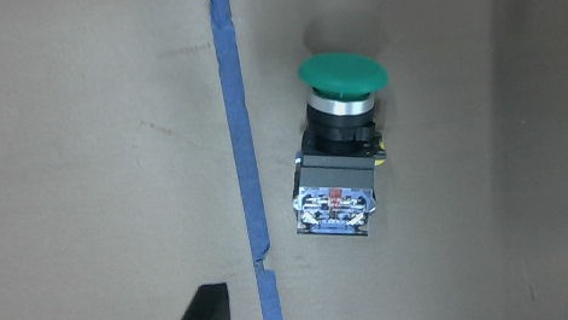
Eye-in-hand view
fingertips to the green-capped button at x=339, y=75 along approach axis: 3.0 inches.
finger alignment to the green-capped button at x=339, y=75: 0.7 inches left / 2.2 inches up.
